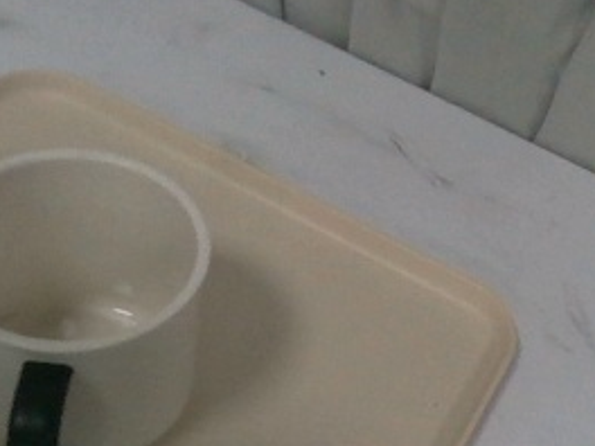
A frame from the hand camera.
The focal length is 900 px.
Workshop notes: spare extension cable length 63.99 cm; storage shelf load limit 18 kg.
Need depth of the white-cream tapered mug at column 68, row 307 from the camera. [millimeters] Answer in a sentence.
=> The z-distance from the camera to the white-cream tapered mug at column 68, row 307 is 410 mm.
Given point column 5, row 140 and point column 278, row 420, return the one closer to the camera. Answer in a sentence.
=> Comparing point column 5, row 140 and point column 278, row 420, the smaller distance from the camera belongs to point column 278, row 420.
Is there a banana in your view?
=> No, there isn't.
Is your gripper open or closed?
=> Can't tell; the gripper isn't in view.
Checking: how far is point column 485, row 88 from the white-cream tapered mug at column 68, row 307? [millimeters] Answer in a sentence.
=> The distance separating point column 485, row 88 and the white-cream tapered mug at column 68, row 307 is roughly 283 mm.
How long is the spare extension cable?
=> The spare extension cable is 63.99 cm long.
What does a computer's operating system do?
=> It manages the computer's hardware and lets other programs run on it.
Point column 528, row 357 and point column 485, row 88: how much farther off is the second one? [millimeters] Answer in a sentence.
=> The offset in depth of point column 485, row 88 relative to point column 528, row 357 is 112 mm.
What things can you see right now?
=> A pale mug with a dark handle, a beige tray, a white marbled surface and a pale grey panelled backdrop.
